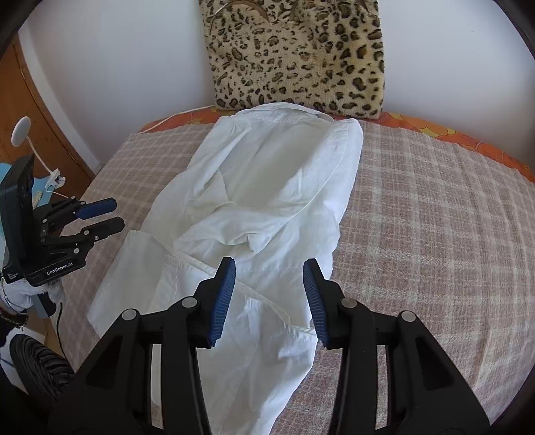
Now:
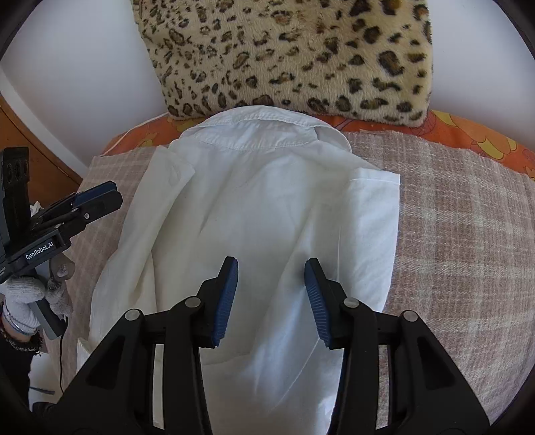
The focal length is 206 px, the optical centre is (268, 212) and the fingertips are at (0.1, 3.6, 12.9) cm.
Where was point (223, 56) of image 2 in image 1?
[266, 73]
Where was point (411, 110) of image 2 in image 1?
[370, 109]
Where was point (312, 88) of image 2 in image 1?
[316, 96]
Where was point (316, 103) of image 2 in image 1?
[318, 105]
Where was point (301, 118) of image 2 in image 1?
[311, 110]
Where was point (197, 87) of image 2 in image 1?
[245, 89]
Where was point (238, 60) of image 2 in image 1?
[276, 76]
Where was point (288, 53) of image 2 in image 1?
[305, 76]
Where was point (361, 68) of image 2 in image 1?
[343, 86]
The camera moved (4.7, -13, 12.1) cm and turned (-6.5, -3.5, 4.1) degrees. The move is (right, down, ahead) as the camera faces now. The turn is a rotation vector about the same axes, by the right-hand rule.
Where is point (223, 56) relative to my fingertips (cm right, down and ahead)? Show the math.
Same point in image 1: (266, 73)
Lens distortion: too large to triangulate
Depth by eye ≈ 18.3 cm
Right of the camera ≈ -5.2 cm
Down from the camera ≈ -17.8 cm
From the fingertips = (right, down, depth) - fingertips = (-5.2, -17.8, 18.3) - (0.1, 3.6, 12.9) = (-5.3, -21.4, 5.4) cm
Is that point where the fingertips would close? no
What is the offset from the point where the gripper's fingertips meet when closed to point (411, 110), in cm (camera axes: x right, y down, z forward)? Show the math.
Same point in image 1: (370, 109)
Lens distortion: too large to triangulate
Depth by eye ≈ 14.0 cm
Right of the camera ≈ 13.2 cm
Down from the camera ≈ -9.5 cm
From the fingertips = (right, down, depth) - fingertips = (13.2, -9.5, 14.0) - (0.1, 3.6, 12.9) = (13.1, -13.1, 1.1) cm
Is that point where the fingertips would close? no
